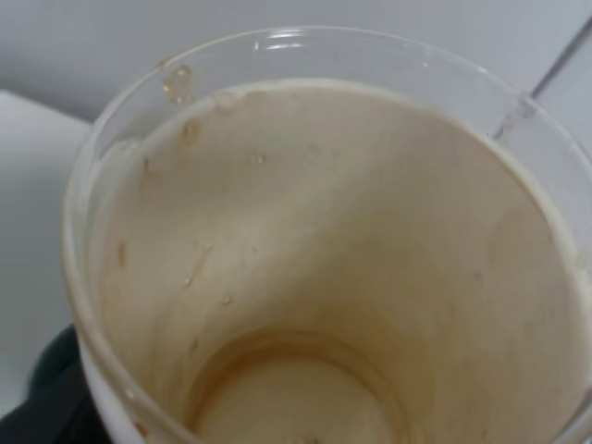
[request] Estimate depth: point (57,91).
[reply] 391 mm
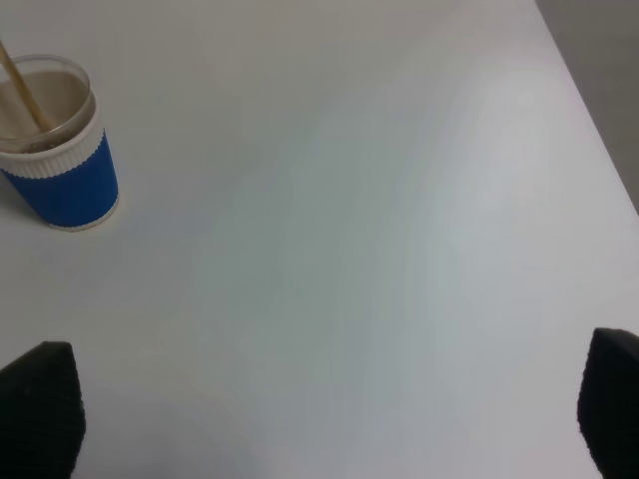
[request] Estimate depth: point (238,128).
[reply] 484 mm
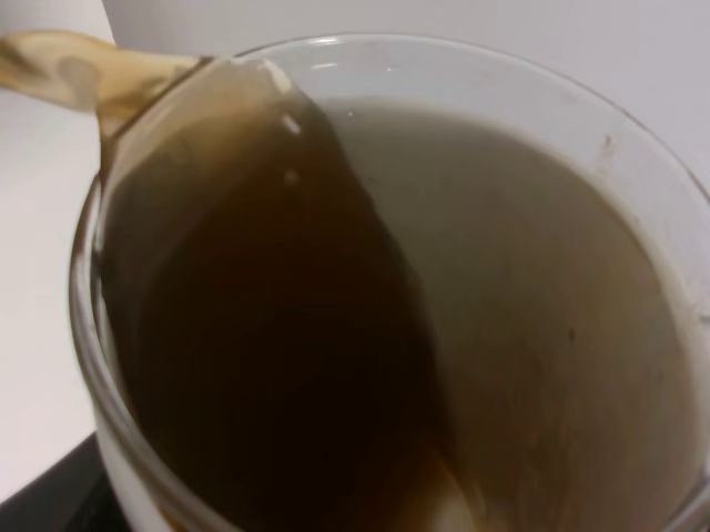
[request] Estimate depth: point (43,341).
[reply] 233 mm
